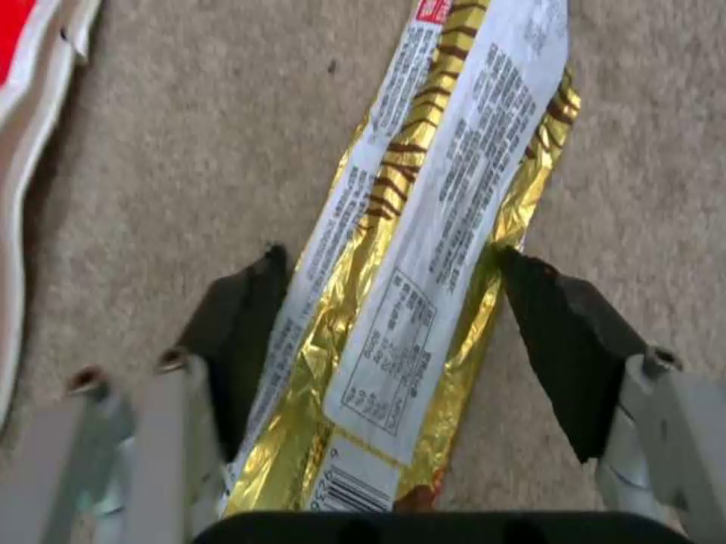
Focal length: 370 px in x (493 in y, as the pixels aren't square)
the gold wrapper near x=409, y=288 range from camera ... 4.4 inches
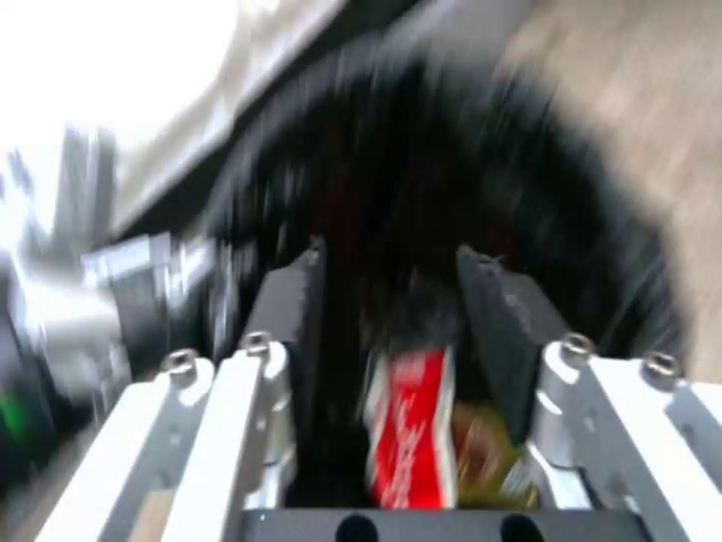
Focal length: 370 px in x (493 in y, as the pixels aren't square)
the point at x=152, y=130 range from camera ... 17.9 inches
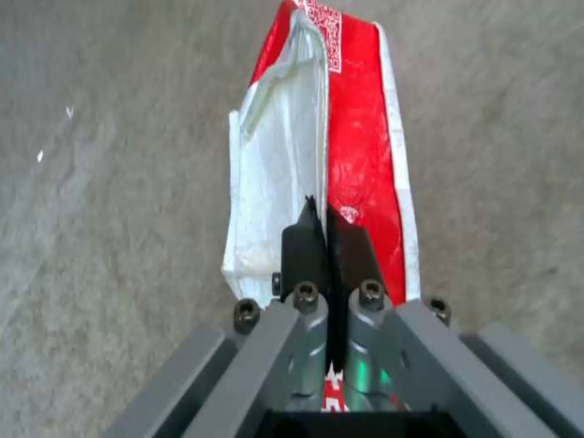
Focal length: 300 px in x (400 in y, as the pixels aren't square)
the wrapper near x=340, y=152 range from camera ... 5.8 inches
